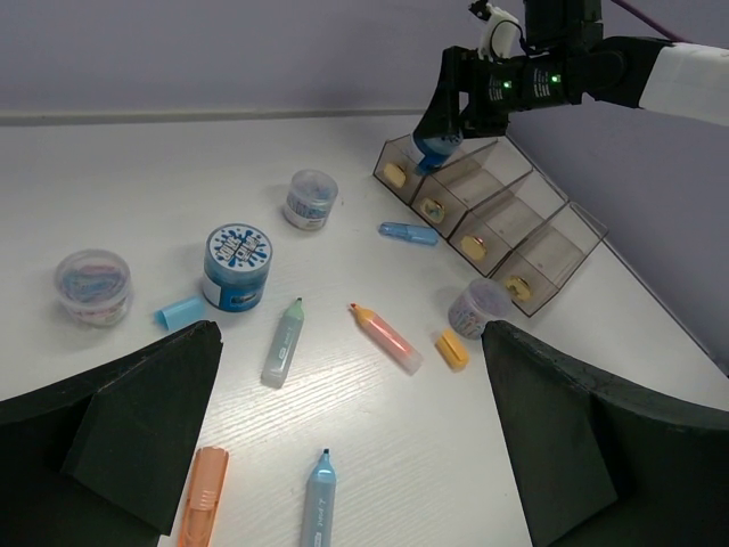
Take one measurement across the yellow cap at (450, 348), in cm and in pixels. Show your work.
Actual span ≈ 4.3 cm
Endpoints: (442, 334), (463, 367)
Span in pixels = √((463 − 442)² + (367 − 334)²) = 39 px
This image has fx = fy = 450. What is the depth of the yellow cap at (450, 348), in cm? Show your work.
Depth = focal length × actual span ÷ span in pixels = 450 × 4.3 ÷ 39 = 49.6 cm
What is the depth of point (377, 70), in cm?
76.0
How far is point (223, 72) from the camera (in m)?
0.633
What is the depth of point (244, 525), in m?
0.350
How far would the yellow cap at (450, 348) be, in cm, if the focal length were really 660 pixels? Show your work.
Depth = focal length × actual span ÷ span in pixels = 660 × 4.3 ÷ 39 = 72.8 cm
